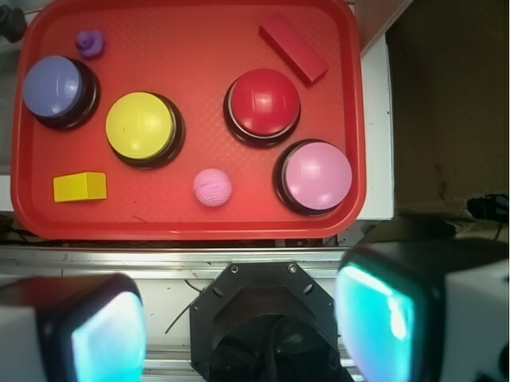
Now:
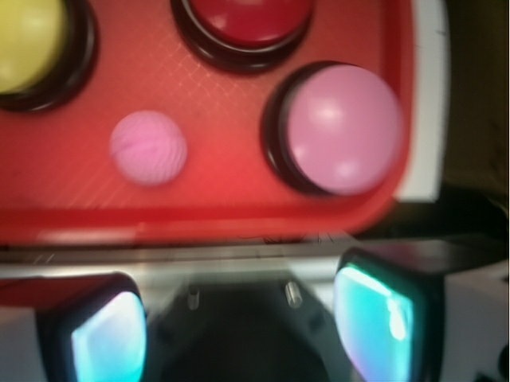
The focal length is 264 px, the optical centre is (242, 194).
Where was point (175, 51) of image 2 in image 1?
[225, 137]
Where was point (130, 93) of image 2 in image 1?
[201, 159]
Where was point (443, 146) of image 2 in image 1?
[396, 184]
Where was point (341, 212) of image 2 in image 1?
[324, 226]
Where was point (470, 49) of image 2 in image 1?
[412, 120]
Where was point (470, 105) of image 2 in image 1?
[415, 156]
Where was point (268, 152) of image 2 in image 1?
[277, 190]
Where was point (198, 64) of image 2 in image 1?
[237, 144]
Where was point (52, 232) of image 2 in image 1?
[152, 235]
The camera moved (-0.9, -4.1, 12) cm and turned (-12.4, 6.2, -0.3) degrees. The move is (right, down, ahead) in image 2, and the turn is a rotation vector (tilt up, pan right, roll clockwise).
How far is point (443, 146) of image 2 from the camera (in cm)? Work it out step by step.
In image 1: (396, 184)
Lens distortion: too large to triangulate
Depth by eye ~ 20.0 cm
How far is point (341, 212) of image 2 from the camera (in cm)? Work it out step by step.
In image 1: (324, 226)
Lens distortion: small
Corrected for the turn = (324, 226) rotated by (12.4, -6.2, 0.3) degrees = (293, 169)
Parallax in x = 293 - 341 = -48 px
Pixels from centre = 293 - 242 = 51 px
Depth = (focal length * move right - pixels from centre * move ahead) / parallax = (264 * (-0.9) - 51 * 12) / (-48) = (-237.6 - 612) / (-48) = -849.6 / (-48) = 17.7 cm
